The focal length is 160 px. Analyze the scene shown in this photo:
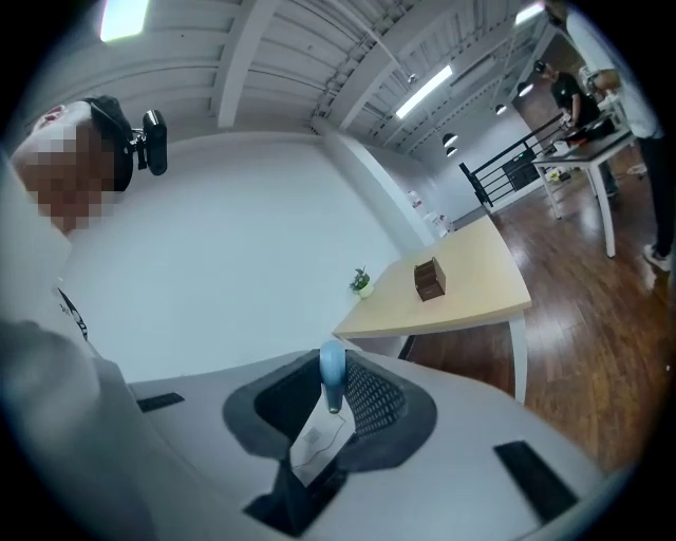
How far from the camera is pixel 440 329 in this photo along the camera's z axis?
481 millimetres

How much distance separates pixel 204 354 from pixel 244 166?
1.389m

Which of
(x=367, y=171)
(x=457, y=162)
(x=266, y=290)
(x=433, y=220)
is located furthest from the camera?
(x=457, y=162)

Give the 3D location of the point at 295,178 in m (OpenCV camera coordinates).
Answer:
(-0.380, -0.879, 1.352)

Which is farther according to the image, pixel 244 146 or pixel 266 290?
pixel 244 146

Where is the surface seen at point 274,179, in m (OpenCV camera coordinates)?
(-0.530, -0.798, 1.217)

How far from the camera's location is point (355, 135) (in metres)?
2.479

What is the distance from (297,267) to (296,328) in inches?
15.58

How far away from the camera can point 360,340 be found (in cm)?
112.2

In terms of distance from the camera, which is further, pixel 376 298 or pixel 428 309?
pixel 376 298

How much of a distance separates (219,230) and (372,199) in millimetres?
1642

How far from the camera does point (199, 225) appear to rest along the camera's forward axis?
2.598 ft

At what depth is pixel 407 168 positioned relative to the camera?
3420 mm

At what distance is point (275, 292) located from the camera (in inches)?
36.91

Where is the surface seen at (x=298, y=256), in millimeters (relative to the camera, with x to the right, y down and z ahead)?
(-263, -110, 1106)

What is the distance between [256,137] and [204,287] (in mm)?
1459

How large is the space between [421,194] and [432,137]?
103.97 inches

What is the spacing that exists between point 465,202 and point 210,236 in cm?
624.2

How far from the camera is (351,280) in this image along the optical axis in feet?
4.219

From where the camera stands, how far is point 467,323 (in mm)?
407

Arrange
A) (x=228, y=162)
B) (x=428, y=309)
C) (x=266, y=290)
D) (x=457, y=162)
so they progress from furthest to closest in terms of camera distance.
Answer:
1. (x=457, y=162)
2. (x=228, y=162)
3. (x=266, y=290)
4. (x=428, y=309)

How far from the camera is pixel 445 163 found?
3.849 metres

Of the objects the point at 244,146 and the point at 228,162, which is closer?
the point at 228,162
